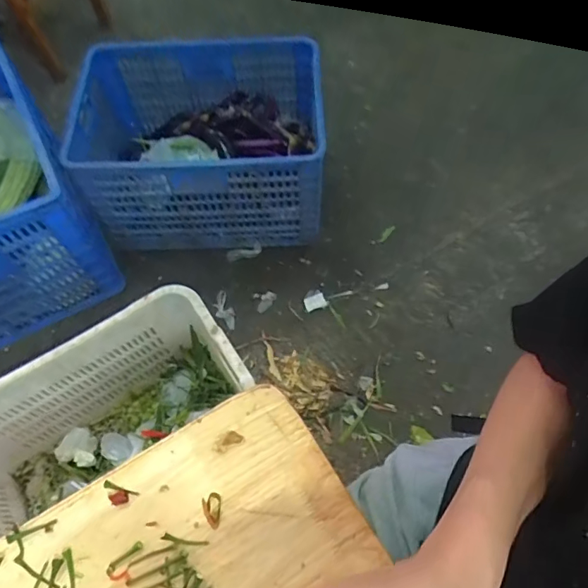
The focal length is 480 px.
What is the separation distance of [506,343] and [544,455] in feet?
3.170

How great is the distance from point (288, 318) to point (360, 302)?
0.198 m

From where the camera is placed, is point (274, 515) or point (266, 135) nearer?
point (274, 515)

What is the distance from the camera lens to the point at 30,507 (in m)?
1.053

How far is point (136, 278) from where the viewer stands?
4.535 ft

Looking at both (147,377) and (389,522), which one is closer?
(389,522)

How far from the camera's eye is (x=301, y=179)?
3.742 feet

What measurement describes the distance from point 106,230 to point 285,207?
50.0 cm

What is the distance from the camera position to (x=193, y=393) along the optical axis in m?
1.016

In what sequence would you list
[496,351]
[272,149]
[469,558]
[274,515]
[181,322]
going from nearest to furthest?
[469,558] → [274,515] → [181,322] → [496,351] → [272,149]

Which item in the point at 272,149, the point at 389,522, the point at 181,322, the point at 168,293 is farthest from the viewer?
the point at 272,149

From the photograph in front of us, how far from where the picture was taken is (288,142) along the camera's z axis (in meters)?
1.377

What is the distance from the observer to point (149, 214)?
48.67 inches

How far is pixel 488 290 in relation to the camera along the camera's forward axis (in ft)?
4.162

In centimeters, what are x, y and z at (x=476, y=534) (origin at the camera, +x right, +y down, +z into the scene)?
(10.6, 13.9, 27.5)

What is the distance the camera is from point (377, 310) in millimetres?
1269

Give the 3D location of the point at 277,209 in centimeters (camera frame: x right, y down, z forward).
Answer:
(-4.3, -22.1, 124.0)

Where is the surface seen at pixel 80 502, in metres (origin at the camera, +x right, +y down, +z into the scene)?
(-0.168, 0.164, 0.373)

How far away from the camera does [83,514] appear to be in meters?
0.369

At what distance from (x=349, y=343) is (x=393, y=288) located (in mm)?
206

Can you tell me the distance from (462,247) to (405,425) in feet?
1.801

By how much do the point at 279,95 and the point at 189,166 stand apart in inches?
19.26

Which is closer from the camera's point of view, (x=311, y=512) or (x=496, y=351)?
(x=311, y=512)
